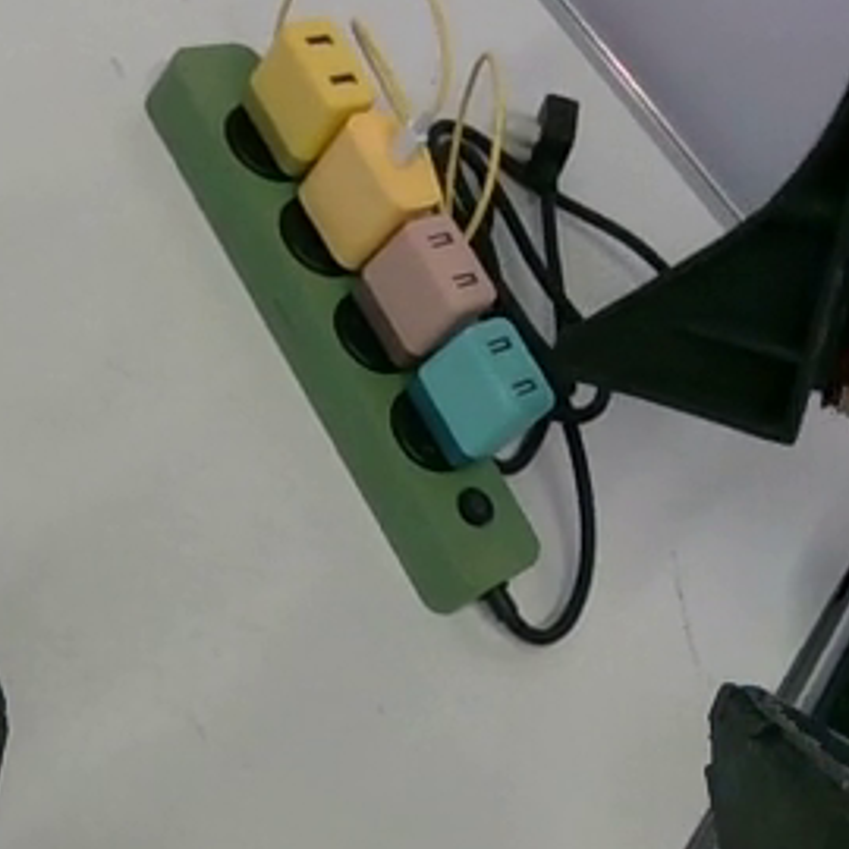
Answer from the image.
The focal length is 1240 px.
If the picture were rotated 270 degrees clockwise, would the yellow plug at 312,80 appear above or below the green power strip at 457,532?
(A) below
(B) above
A
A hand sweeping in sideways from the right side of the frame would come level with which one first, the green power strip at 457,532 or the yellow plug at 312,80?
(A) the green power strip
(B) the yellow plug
A
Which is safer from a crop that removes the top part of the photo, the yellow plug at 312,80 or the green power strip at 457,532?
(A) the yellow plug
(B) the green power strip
B
